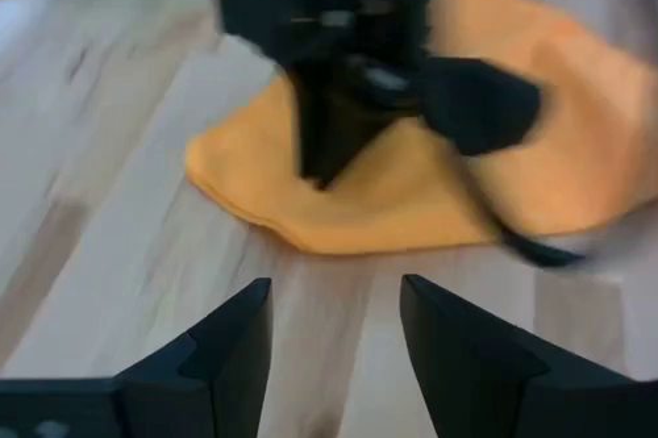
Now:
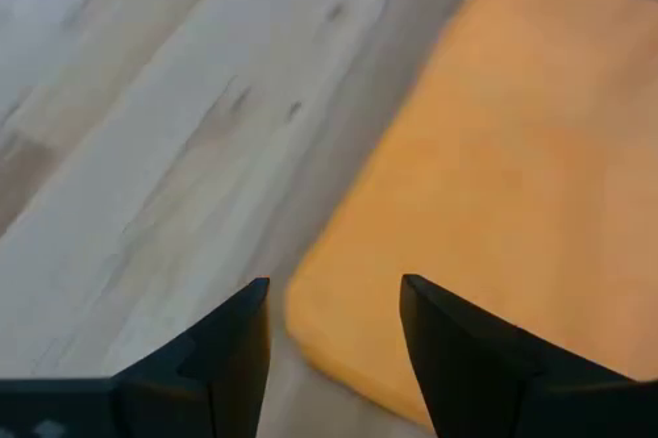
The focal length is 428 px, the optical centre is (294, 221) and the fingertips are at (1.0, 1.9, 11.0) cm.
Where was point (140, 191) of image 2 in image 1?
[152, 225]
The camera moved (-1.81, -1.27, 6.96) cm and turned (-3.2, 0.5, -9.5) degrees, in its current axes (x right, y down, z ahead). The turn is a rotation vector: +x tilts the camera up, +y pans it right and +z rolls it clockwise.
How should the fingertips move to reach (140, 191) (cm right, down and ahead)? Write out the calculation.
In image 1: (152, 225)
Lens distortion: small, but the parallax is too slight for a reliable depth
Depth: about 18.9 cm
Right of the camera = (x - centre x) * depth / focal length = (140 - 294) * 18.9 / 428 = -6.8 cm
Down from the camera = (y - centre y) * depth / focal length = (191 - 221) * 18.9 / 428 = -1.3 cm
From the fingertips = (right, down, depth) - fingertips = (-6.8, -1.3, 18.9) - (1.0, 1.9, 11.0) = (-7.8, -3.2, 7.9) cm
Between the fingers? no
